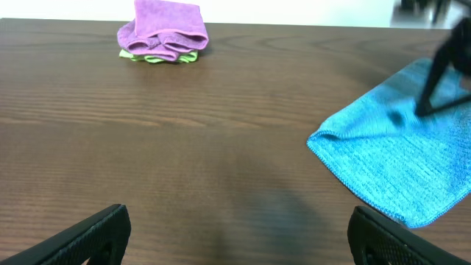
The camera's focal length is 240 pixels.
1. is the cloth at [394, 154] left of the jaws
nope
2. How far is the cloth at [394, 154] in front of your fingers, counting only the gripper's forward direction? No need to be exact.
approximately 18 cm
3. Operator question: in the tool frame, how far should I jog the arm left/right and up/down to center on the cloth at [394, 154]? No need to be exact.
right: 19 cm, down: 8 cm
